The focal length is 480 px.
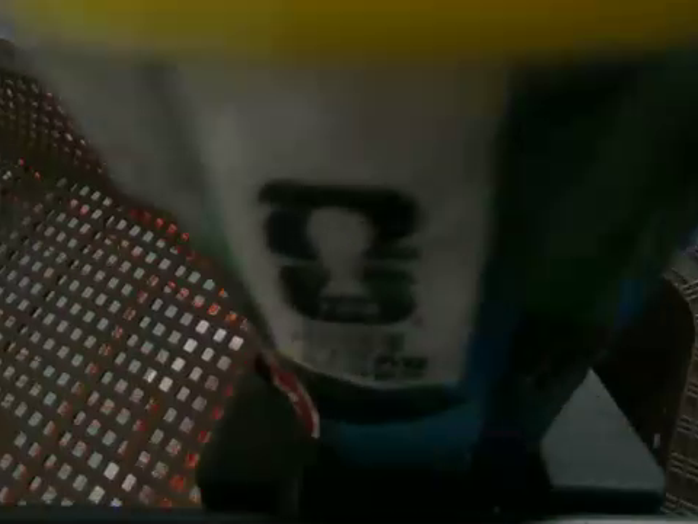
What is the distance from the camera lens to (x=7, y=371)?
0.27 m

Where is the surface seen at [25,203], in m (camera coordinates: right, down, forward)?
(-0.214, -0.039, 0.318)

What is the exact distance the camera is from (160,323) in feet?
0.87

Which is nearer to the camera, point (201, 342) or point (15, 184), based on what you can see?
point (201, 342)

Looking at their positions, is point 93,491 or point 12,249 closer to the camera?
point 93,491

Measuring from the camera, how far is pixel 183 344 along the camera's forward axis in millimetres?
257

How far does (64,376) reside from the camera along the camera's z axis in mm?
262

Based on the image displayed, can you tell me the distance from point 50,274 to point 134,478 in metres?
0.14

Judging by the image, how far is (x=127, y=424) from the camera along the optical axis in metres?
0.24

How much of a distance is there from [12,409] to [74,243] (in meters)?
0.10

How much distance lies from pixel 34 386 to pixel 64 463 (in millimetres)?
49

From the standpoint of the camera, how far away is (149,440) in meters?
0.24

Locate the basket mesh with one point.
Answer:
(29, 320)

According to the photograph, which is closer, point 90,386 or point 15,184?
point 90,386

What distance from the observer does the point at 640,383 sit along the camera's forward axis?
171mm

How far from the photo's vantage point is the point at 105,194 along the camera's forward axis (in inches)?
12.36

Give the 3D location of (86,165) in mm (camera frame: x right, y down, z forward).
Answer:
(-169, -62, 310)
